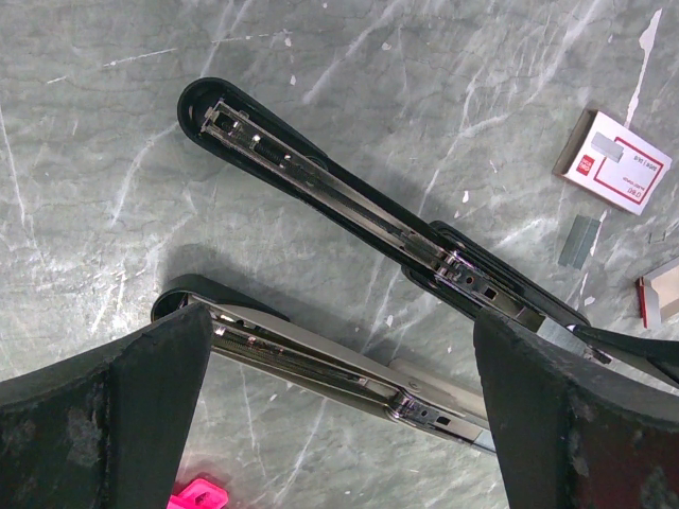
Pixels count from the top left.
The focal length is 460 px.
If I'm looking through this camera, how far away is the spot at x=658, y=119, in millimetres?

Roughly 266 mm.

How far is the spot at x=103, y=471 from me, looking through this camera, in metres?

Its depth is about 0.089 m.

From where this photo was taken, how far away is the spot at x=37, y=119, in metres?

Close to 0.190 m.

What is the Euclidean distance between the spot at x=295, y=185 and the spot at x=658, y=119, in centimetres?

They're about 22.6 cm apart.

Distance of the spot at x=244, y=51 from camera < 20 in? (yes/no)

Yes.

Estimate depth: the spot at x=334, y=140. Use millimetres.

That's 222 mm.

